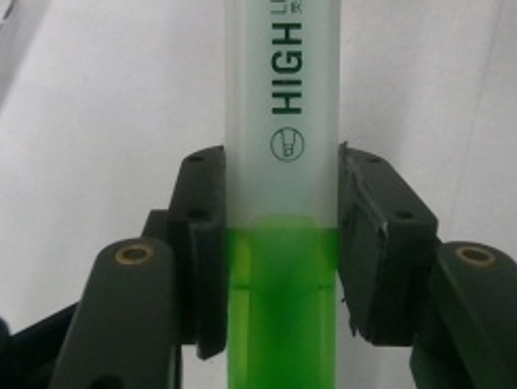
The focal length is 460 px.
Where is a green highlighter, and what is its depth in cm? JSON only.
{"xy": [281, 142], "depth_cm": 8.6}
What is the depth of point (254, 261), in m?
0.086
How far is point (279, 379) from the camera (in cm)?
8.9
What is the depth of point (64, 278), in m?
0.184
